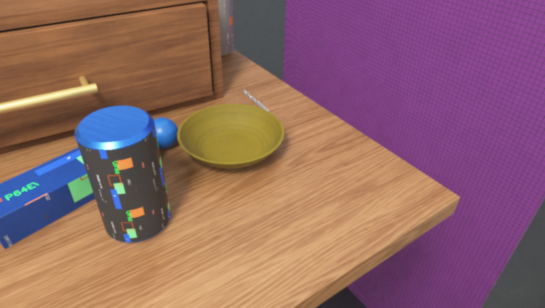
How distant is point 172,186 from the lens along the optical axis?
0.477 metres

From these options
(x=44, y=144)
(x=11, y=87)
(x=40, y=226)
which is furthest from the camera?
(x=44, y=144)

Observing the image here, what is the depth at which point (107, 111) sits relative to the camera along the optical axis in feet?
1.229

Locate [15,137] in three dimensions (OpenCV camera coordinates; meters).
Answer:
(-0.311, -0.020, 0.503)

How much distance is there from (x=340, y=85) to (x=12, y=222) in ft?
2.596

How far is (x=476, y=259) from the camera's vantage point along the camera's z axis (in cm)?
86.8

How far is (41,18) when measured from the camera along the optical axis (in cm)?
45.9

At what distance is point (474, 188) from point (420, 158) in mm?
129

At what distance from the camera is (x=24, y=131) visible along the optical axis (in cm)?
50.5

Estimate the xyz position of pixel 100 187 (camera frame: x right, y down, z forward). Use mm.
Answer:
(-151, 29, 365)

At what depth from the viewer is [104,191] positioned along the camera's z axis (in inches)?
14.42

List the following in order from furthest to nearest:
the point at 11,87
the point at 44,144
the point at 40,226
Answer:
the point at 44,144, the point at 11,87, the point at 40,226

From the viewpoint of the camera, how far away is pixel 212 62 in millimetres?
598

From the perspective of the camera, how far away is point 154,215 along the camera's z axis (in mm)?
400

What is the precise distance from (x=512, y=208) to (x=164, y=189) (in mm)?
654

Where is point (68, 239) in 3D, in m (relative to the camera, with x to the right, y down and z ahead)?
(-0.202, 0.085, 0.412)

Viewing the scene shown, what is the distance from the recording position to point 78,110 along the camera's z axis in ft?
1.722

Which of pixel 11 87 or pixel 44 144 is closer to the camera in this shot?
pixel 11 87

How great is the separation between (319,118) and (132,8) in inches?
11.20

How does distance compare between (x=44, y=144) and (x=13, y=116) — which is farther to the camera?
(x=44, y=144)

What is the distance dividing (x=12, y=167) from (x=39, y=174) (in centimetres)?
9.7

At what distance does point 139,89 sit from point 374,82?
0.560m

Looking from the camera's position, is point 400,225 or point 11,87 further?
point 11,87
